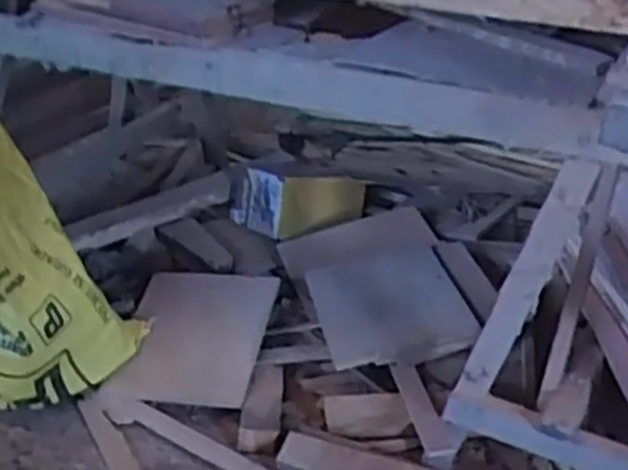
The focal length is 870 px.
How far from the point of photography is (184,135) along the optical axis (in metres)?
2.93

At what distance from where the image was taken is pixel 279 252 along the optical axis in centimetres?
218.7

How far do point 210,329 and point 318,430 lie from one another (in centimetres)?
36.5

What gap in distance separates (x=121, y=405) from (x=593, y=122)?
1065 mm

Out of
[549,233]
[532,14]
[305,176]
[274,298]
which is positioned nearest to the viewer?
[532,14]

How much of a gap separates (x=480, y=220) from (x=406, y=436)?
74.8 cm

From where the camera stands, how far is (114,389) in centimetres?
177.3

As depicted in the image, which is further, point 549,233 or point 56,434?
point 56,434

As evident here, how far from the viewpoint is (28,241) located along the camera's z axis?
1.67 m

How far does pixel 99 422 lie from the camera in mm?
1732

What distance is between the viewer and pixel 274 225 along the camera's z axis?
2230 millimetres

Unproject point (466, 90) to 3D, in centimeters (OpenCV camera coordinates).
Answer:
(22.7, -21.6, 130.9)

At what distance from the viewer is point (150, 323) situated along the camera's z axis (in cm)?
189.4

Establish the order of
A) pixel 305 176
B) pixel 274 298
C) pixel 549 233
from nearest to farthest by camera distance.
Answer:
pixel 549 233, pixel 274 298, pixel 305 176

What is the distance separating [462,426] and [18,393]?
85.8 cm

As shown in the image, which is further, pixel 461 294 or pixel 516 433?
pixel 461 294

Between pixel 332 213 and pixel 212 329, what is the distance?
0.55 metres

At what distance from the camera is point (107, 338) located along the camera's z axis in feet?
5.72

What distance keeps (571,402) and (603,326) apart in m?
0.20

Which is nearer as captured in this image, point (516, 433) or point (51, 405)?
point (516, 433)

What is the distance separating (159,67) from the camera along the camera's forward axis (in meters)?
1.53

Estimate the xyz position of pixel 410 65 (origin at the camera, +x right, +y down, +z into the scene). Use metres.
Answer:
(0.147, -0.260, 1.336)

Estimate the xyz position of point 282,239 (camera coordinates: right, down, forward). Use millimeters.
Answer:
(-81, 13, 2231)
